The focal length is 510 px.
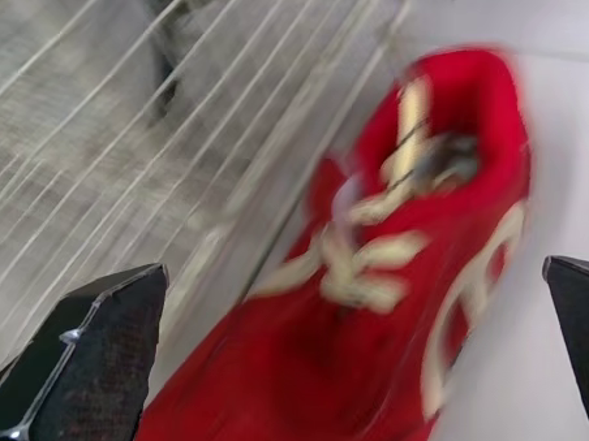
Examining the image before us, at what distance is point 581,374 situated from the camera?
0.087 meters

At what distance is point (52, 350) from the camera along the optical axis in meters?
0.065

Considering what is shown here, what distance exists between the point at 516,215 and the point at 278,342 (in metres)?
0.073

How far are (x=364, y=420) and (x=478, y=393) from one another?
0.042m

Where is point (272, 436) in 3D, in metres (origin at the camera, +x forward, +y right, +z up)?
(0.114, -0.005, -0.049)

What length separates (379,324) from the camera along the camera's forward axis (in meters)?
0.119

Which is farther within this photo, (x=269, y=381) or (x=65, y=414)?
(x=269, y=381)

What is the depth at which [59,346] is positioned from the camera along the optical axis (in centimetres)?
6.6

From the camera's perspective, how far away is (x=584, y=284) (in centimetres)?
8.5

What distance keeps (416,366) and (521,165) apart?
60mm

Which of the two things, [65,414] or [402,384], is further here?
[402,384]

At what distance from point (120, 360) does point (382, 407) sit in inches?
2.57

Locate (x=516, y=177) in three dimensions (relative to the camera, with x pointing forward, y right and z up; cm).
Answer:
(13.3, 5.8, 1.1)

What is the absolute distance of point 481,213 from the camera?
126 millimetres

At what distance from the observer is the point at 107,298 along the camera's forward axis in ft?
0.247

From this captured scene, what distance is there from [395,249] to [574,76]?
0.378ft

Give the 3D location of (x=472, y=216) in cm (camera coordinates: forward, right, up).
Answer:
(12.4, 4.3, 0.1)

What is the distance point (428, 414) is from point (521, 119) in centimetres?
8.2

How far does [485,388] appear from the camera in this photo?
14.0cm

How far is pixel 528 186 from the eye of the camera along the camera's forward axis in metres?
0.140
